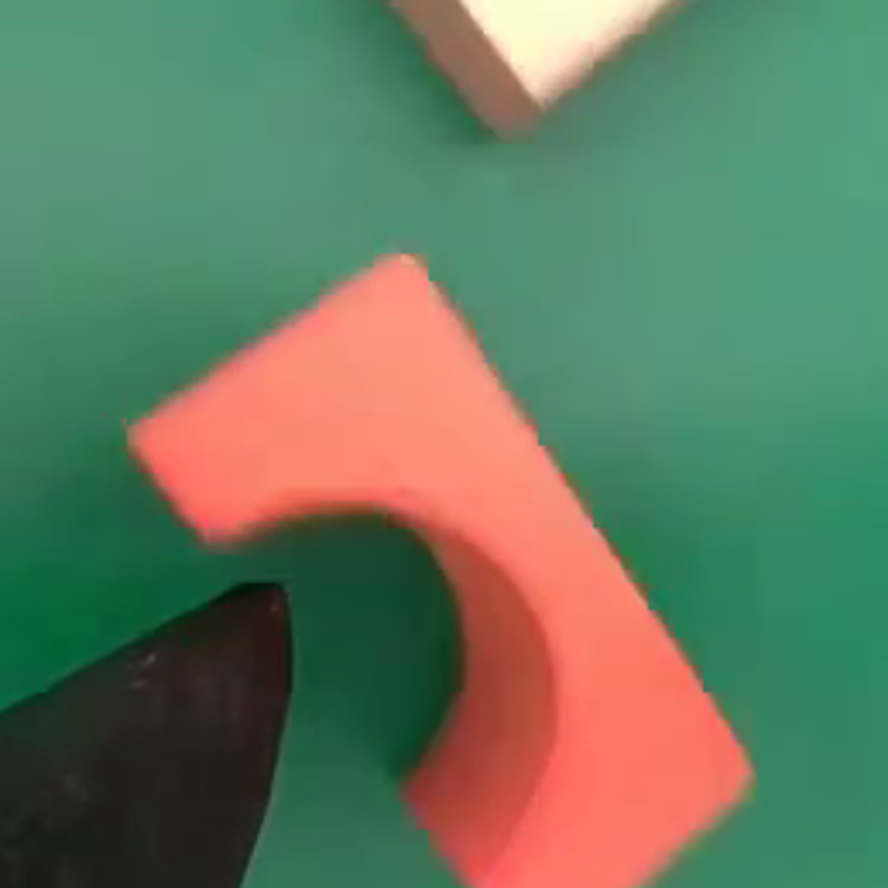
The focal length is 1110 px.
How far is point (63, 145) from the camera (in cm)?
11.4
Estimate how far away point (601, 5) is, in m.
0.12
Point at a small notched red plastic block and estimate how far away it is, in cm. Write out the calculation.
Position in the image: (351, 420)
Edge pixels: (264, 340), (655, 873)
Size in pixels = √((655 - 264)² + (873 - 340)²) = 661 px
True size ≈ 6.3 cm
Depth = focal length × true size / size in pixels = 1110 × 6.3 / 661 = 10.6 cm
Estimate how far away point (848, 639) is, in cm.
15.1
